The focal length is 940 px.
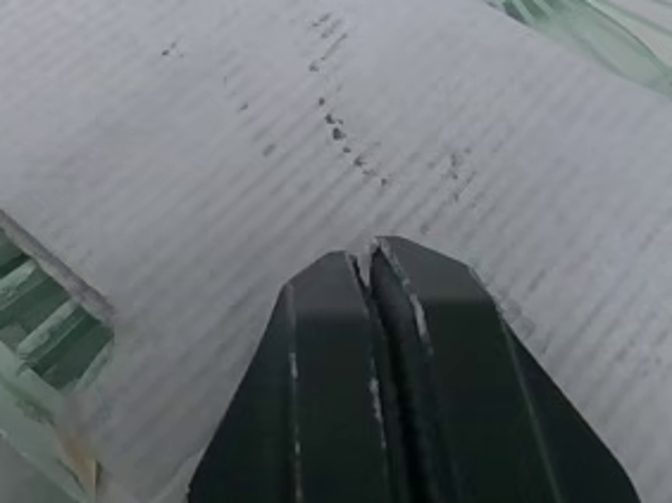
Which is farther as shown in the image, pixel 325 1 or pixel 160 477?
pixel 325 1

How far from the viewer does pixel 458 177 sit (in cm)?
11.4

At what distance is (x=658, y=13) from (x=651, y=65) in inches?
0.45

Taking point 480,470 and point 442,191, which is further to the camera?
point 442,191

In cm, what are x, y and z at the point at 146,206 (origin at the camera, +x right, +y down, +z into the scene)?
(-2.3, -0.5, 11.0)

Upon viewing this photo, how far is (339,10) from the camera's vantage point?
0.430ft

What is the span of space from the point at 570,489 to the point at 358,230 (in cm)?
4.8

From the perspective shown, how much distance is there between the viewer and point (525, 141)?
118 mm

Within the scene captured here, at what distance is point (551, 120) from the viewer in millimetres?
120

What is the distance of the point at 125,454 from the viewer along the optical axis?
9.2 centimetres

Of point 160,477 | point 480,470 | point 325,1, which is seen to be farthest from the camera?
point 325,1

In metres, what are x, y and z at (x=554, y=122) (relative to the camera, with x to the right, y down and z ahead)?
(0.028, -0.017, 0.120)

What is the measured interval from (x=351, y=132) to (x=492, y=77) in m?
0.022

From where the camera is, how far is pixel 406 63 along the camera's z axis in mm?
125

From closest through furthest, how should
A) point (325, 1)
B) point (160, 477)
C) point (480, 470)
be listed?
1. point (480, 470)
2. point (160, 477)
3. point (325, 1)

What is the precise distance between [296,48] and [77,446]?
2.40 inches

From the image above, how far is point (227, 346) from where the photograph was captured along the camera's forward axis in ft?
0.326

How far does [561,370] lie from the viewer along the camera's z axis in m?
0.099

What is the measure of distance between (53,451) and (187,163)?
37 millimetres

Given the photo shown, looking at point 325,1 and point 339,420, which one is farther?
point 325,1

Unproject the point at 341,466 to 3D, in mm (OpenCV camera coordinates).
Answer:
(0, 15, 67)

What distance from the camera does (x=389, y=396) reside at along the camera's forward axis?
0.077 m

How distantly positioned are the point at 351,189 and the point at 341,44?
0.084 feet
